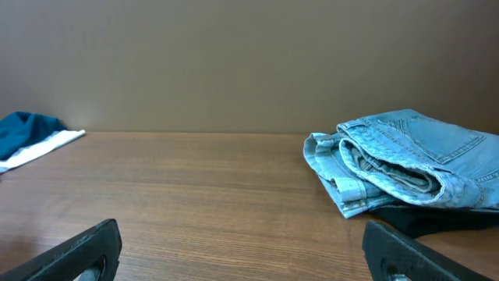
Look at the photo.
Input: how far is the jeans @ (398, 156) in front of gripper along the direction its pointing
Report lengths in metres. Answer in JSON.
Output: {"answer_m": 0.245}
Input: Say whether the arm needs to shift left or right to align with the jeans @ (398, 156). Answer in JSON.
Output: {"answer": "right"}
